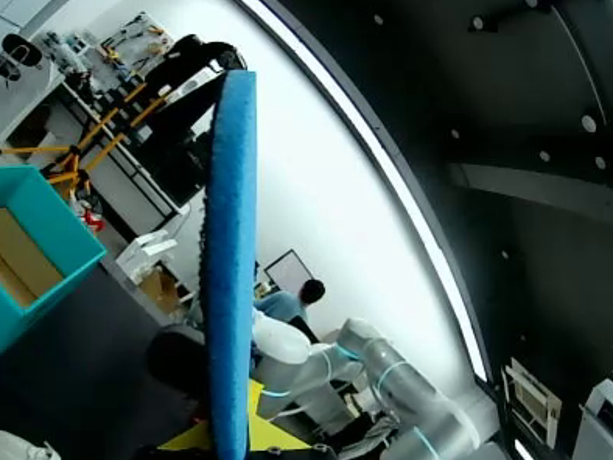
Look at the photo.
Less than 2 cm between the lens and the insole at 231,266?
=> no
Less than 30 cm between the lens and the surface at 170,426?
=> no
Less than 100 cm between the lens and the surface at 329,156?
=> no
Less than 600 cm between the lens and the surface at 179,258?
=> yes
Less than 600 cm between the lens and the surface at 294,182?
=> yes
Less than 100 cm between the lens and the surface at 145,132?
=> no
